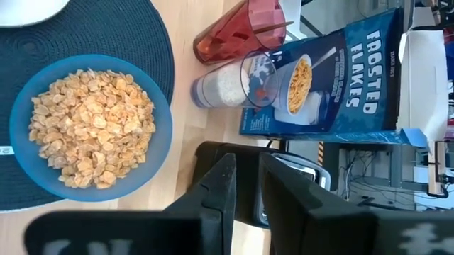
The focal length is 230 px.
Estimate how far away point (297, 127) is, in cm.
41.3
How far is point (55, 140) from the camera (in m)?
0.275
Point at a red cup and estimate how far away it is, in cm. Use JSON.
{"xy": [243, 32], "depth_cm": 34.1}
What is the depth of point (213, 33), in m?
0.396
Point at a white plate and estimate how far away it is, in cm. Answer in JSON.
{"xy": [23, 13], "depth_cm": 27.2}
